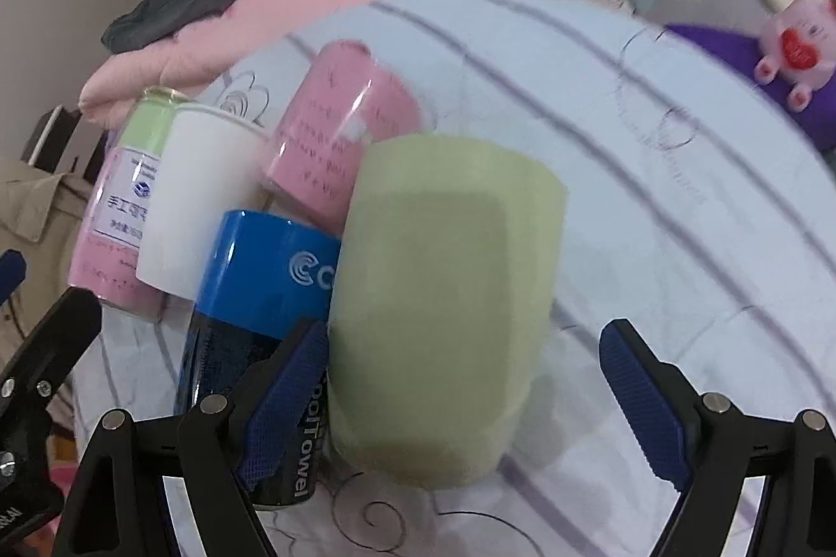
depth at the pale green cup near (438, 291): 0.107 m
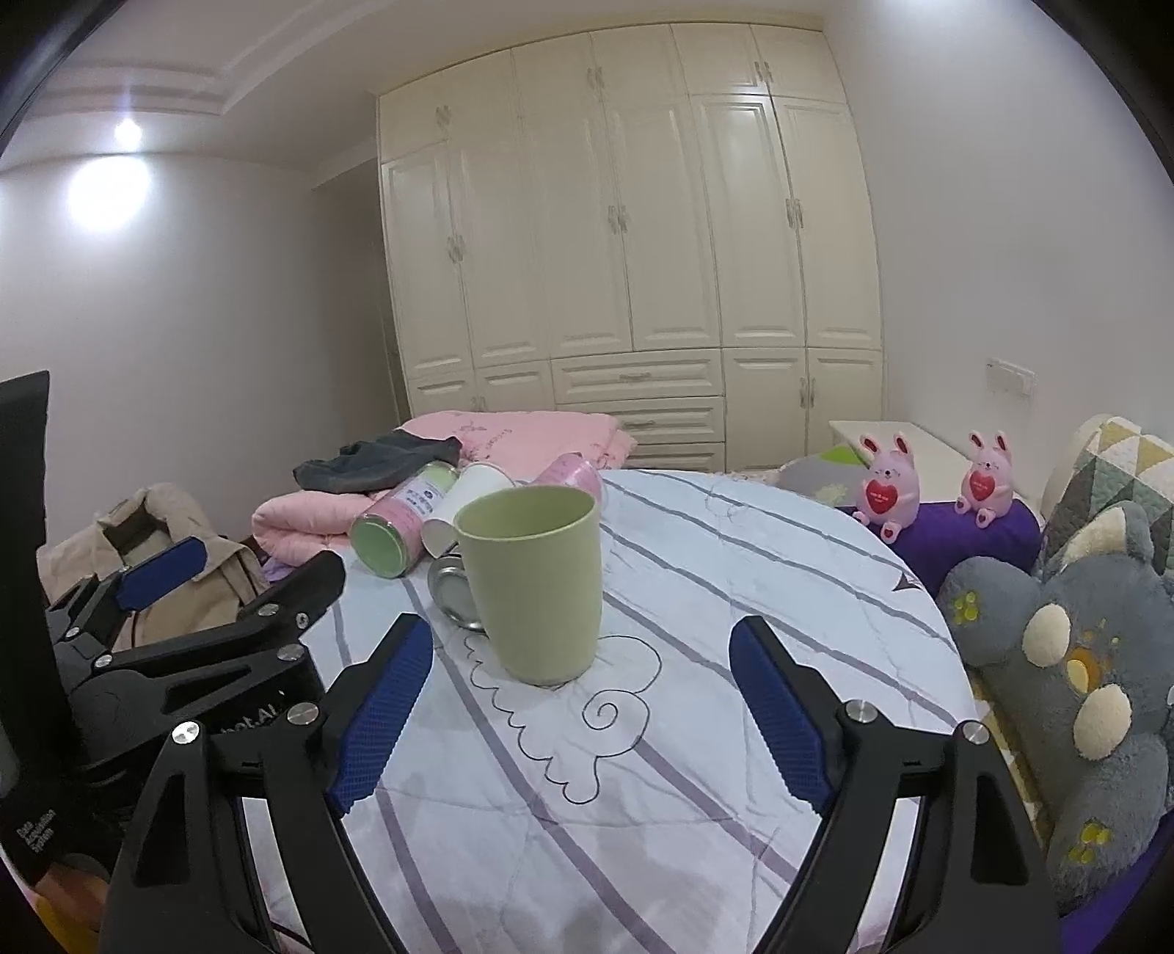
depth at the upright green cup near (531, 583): 0.219 m
